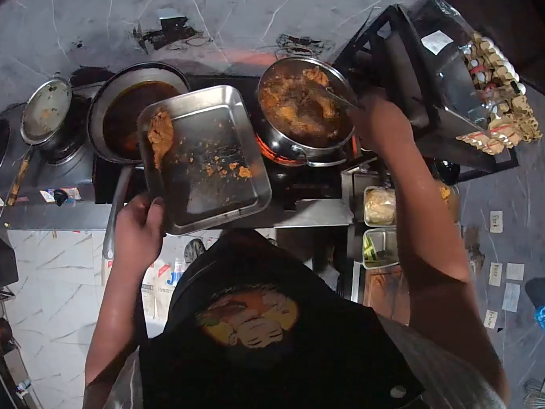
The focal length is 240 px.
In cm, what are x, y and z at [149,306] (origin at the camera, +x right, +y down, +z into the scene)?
(-72.6, 59.8, 121.0)

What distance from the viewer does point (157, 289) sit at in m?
1.283

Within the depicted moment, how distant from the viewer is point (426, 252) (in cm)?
31.9

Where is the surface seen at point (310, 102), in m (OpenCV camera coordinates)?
(0.102, -0.274, 0.609)

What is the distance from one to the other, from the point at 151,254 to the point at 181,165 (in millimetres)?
184

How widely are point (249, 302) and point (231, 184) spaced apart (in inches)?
9.26

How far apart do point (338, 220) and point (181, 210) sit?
53.5 cm

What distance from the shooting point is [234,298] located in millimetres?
295

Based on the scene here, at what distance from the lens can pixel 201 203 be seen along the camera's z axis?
435 millimetres

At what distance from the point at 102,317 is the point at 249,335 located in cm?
26.7

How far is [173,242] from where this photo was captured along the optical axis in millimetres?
1334

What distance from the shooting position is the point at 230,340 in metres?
0.223

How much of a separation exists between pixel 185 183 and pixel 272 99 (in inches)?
12.79

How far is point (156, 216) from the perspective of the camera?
347 mm

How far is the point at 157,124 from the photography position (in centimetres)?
39.5

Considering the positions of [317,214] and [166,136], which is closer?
[166,136]

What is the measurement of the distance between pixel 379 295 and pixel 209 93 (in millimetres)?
812

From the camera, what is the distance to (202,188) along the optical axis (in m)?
0.440

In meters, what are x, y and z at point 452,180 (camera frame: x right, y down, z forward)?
(0.675, -0.100, 0.729)
